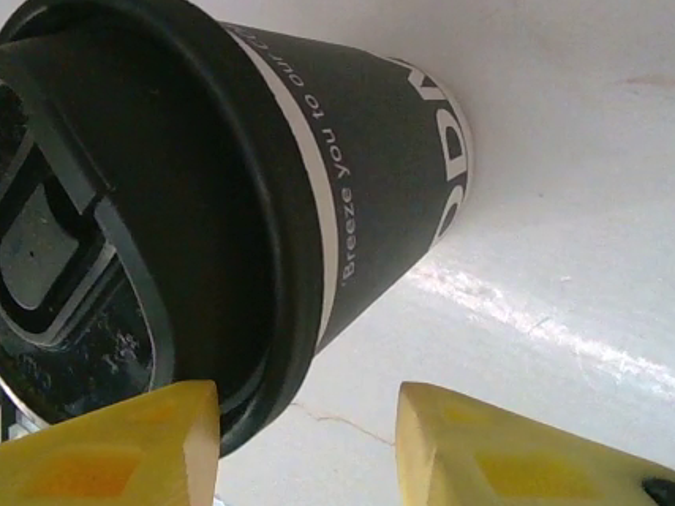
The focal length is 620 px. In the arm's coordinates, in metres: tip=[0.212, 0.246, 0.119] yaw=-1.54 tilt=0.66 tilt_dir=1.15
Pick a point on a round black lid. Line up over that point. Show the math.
Round black lid: pixel (98, 222)
Going straight down, the gripper lands at: (519, 248)
Error right in the image ≈ -0.024 m
Error up in the image ≈ 0.030 m
Image right, in the arm's axes = (cos(yaw), sin(yaw)) = (cos(-1.54), sin(-1.54)) = (0.031, -1.000)
Image up, in the arm's axes = (-sin(yaw), cos(yaw)) = (1.000, 0.031)
Move = error right × image right + error up × image up = -0.024 × (0.031, -1.000) + 0.030 × (1.000, 0.031) = (0.029, 0.025) m
New position = tip + move = (0.212, 0.246) + (0.029, 0.025) = (0.241, 0.271) m
Length of the move = √(0.029² + 0.025²) = 0.038 m
Lined up to begin with (within 0.02 m)? 0.038 ≥ 0.02, so no
